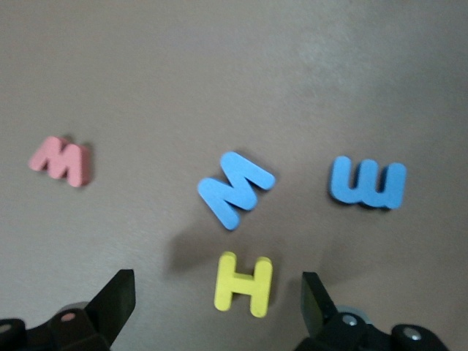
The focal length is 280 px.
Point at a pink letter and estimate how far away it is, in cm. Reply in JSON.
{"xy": [61, 160], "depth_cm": 16.8}
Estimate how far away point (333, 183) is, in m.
0.150
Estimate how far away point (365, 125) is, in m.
0.154
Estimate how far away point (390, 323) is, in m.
0.153
